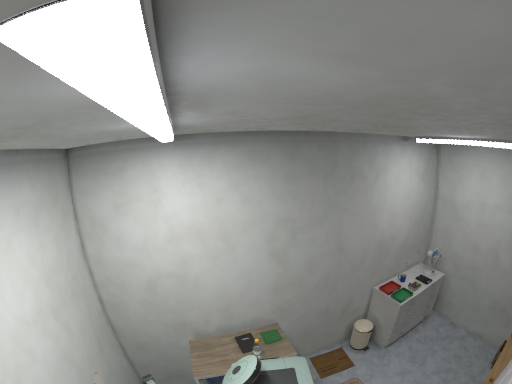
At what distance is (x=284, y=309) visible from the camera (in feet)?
6.795

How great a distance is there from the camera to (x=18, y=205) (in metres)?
0.692

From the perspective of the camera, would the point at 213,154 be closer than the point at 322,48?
No

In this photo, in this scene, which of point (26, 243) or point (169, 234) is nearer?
point (26, 243)

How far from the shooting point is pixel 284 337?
5.642 ft

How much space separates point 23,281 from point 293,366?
4.846 ft

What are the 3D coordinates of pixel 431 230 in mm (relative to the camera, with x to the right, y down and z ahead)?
(2636, 578, 2774)

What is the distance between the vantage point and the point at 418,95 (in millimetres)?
421

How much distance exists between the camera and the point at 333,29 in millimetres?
191

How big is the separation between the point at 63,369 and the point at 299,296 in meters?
2.041

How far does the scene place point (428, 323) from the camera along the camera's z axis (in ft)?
7.829

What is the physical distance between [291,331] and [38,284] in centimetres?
229.6

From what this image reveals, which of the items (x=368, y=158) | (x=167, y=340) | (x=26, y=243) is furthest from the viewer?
(x=368, y=158)

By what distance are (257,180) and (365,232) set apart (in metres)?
1.344

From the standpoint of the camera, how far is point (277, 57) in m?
0.281

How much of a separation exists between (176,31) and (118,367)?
2327 mm

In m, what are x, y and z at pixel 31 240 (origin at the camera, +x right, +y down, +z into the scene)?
(-1.134, 0.245, 0.768)

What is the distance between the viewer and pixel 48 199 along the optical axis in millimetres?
993

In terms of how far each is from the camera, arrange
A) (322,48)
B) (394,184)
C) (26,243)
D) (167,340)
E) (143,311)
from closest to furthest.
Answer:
(322,48)
(26,243)
(143,311)
(167,340)
(394,184)

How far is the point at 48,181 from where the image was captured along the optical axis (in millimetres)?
1005

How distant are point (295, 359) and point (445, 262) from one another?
9.489ft

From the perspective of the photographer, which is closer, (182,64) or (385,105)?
(182,64)

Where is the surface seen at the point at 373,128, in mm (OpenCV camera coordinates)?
(826, -446, 1453)
